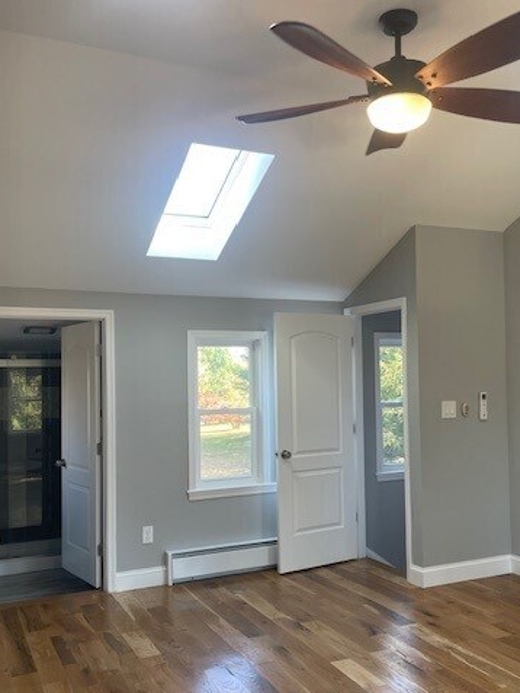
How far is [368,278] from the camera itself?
5601 mm

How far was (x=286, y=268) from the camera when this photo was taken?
17.4 ft

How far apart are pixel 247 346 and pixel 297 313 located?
499 mm

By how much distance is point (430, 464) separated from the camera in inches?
192

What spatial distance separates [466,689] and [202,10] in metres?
3.26

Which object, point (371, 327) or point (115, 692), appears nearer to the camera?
point (115, 692)

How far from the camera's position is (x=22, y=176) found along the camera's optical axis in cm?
398

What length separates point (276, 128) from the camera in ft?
12.9

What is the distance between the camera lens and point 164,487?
17.2 feet

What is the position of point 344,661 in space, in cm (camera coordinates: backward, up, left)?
(-361, -169, -45)

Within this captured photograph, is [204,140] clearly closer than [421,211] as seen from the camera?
Yes

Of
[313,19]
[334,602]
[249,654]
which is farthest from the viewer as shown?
[334,602]

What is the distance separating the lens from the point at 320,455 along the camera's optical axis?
5.53m

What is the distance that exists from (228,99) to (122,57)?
588 mm

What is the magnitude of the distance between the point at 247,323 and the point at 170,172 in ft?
5.88

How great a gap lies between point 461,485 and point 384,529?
1.14m

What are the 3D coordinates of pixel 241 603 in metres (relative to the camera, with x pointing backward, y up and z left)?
(-4.65, -1.75, 0.12)

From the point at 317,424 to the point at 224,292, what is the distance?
4.26 feet

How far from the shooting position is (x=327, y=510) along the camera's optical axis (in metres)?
5.53

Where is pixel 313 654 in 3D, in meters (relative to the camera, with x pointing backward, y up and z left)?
(-3.72, -1.70, -0.29)

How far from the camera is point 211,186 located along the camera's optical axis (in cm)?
494

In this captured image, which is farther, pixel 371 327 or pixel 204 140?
pixel 371 327

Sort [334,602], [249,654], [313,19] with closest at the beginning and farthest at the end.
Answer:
[313,19], [249,654], [334,602]
